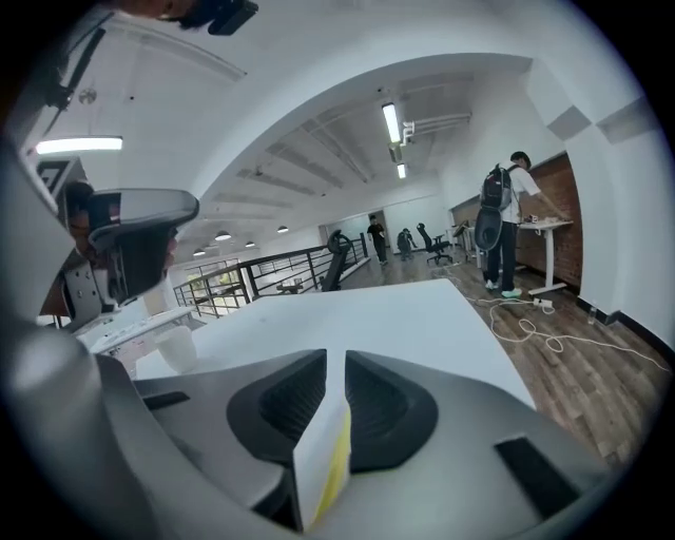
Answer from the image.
1. Please tell me whether the spot at pixel [393, 196] or the spot at pixel [473, 297] is farther from the camera.
I think the spot at pixel [393, 196].
2. which of the spot at pixel [266, 177] and the spot at pixel [253, 146] does the camera see from farther away
The spot at pixel [266, 177], it's more distant.
3. quick q: the spot at pixel [333, 153] under 22 ft from the cam? Yes or no?
yes
4. how far the spot at pixel [266, 177] from the spot at pixel [473, 297]
A rough figure will do.
Around 16 ft.
